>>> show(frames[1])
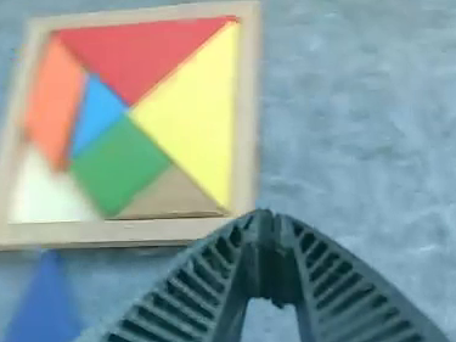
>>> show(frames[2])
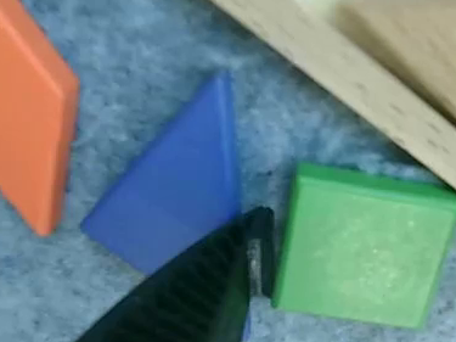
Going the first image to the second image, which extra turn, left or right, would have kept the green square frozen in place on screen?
right
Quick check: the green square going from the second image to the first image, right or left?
left
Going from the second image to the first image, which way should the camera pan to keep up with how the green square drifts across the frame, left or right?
left
